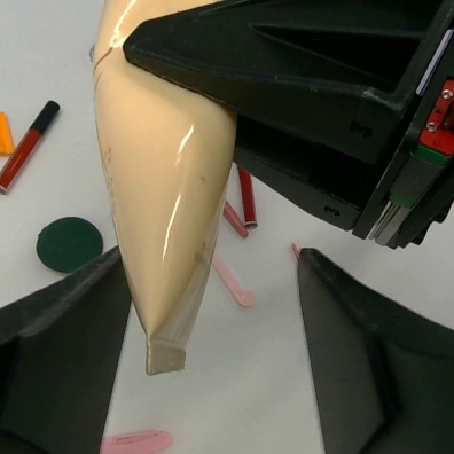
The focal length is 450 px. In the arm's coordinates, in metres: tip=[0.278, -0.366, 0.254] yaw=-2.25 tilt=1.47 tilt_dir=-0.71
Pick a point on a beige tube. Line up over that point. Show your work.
Beige tube: pixel (171, 141)
Where the gripper would land: (136, 389)
Gap right in the picture: about -0.023 m (measured parallel to the ground, though from here the point appears right of the landing spot)
Gap up in the picture: about 0.007 m
Picture right, in the arm's axes = (cos(yaw), sin(yaw)) = (cos(-2.25), sin(-2.25)) = (-0.628, -0.778)
Picture up, in the arm's axes = (-sin(yaw), cos(yaw)) = (0.778, -0.628)
Move = gap right * picture right + gap up * picture up = -0.023 * (-0.628, -0.778) + 0.007 * (0.778, -0.628) = (0.020, 0.013) m
New position = tip + move = (0.278, -0.366) + (0.020, 0.013) = (0.298, -0.353) m
Length of the move = sqrt(0.020^2 + 0.013^2) = 0.024 m
Lined up to begin with (within 0.02 m)? 0.024 >= 0.02, so no
